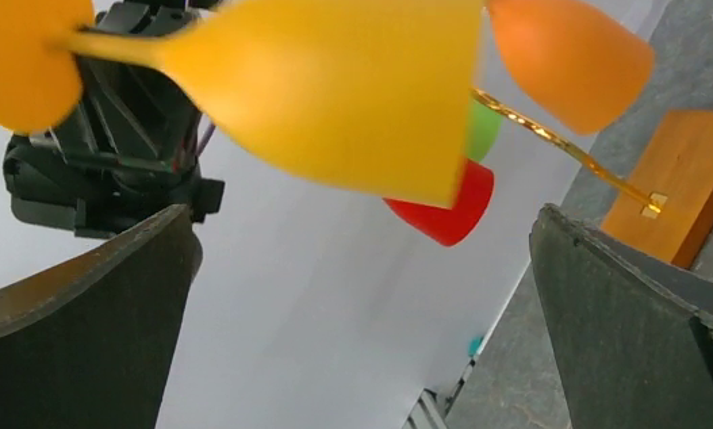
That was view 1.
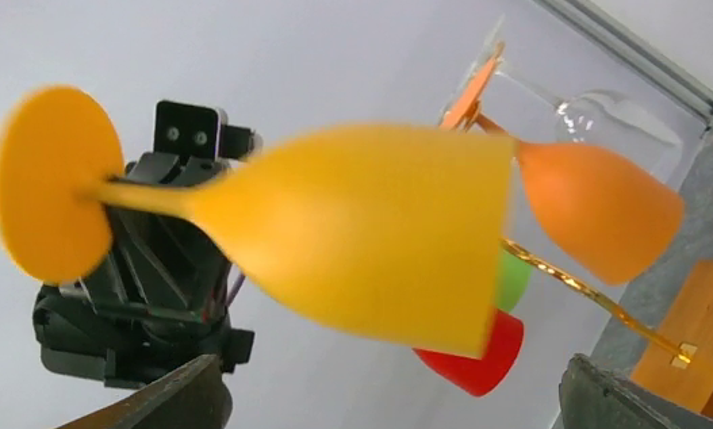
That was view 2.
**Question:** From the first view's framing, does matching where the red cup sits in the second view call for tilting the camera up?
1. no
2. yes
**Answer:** 2

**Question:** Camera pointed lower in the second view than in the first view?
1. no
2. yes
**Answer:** 1

